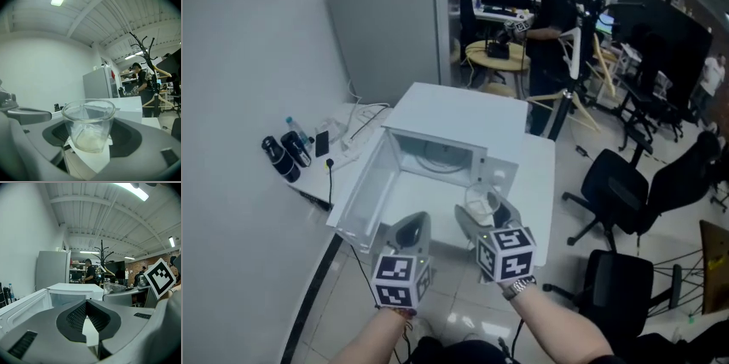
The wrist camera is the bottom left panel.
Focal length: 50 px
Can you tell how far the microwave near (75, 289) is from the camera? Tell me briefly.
The microwave near (75, 289) sits 37.9 cm from the camera.
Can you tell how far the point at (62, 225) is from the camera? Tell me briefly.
The point at (62, 225) sits 127.2 cm from the camera.
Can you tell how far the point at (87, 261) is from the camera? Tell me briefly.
The point at (87, 261) sits 163.7 cm from the camera.
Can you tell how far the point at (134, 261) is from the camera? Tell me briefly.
The point at (134, 261) sits 409.1 cm from the camera.
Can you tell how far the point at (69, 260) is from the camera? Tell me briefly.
The point at (69, 260) sits 78.3 cm from the camera.
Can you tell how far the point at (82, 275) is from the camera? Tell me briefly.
The point at (82, 275) sits 340.6 cm from the camera.
